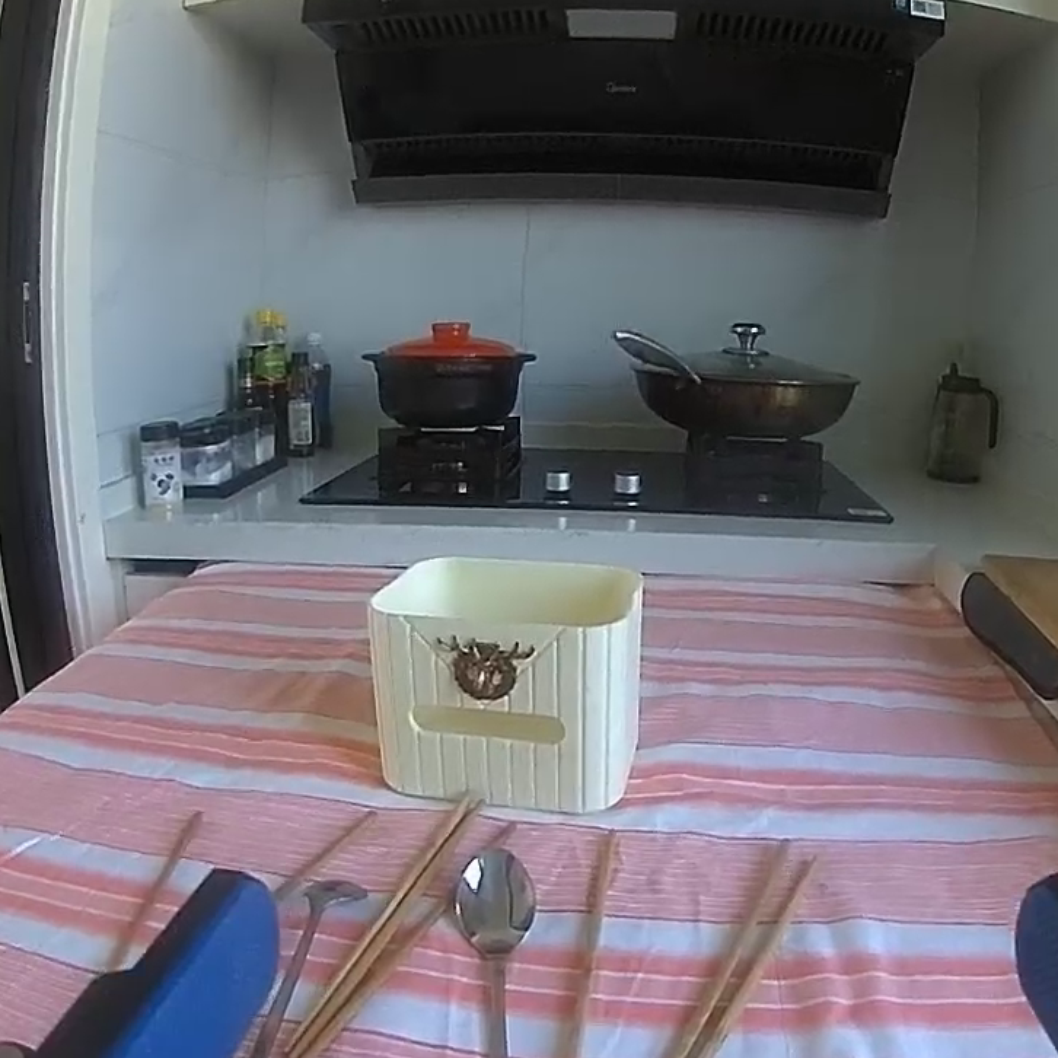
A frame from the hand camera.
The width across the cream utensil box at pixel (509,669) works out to 0.164 m.
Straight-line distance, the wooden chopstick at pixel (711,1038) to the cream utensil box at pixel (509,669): 0.243 m.
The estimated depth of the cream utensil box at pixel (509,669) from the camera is 0.519 m.
